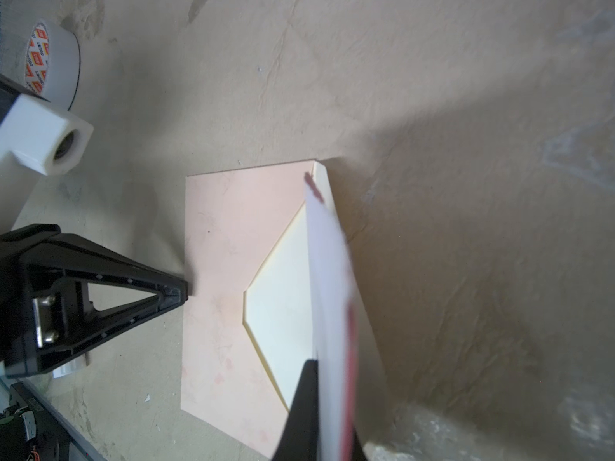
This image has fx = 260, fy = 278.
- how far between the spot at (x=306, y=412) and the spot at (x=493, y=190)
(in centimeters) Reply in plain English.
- The distance is about 9.7 cm.
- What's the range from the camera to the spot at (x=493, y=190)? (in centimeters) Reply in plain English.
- I'd estimate 9.7 cm.
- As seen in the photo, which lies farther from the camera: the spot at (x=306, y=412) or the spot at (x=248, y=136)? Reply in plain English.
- The spot at (x=248, y=136) is deeper.
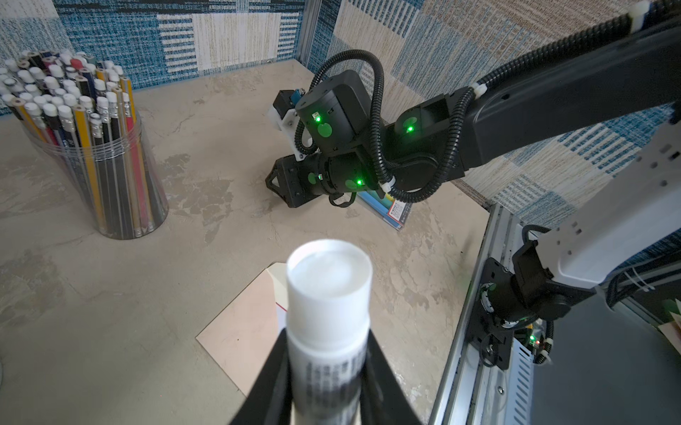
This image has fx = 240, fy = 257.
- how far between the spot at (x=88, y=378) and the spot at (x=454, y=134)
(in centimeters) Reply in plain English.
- The distance is about 40.2 cm.
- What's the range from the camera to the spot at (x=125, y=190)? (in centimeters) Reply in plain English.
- I'd estimate 26.1 cm.
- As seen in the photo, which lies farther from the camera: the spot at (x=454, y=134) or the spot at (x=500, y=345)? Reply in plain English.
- The spot at (x=500, y=345) is deeper.
